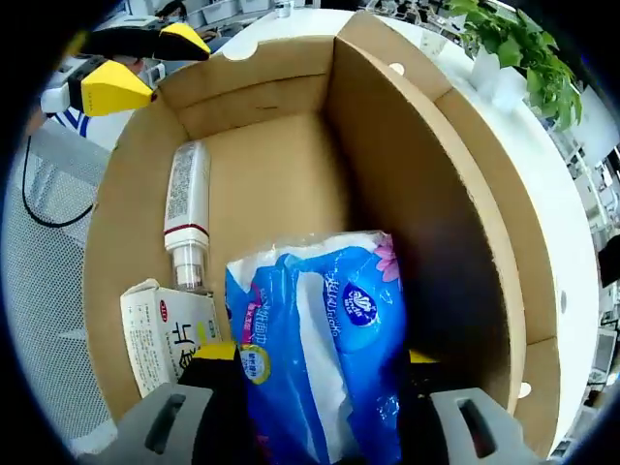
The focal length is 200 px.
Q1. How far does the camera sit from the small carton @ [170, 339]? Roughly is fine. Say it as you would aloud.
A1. Seven centimetres

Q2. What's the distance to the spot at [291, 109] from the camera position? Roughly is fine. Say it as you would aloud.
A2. Seventeen centimetres

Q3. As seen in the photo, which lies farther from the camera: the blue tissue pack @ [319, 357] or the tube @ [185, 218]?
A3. The tube

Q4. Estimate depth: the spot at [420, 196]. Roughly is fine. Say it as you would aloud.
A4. Eight centimetres

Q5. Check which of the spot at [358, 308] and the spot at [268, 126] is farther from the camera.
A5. The spot at [268, 126]

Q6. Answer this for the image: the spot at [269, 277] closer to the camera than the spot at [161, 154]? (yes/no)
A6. Yes

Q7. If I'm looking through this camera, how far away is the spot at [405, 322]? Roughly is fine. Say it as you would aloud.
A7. Eight centimetres

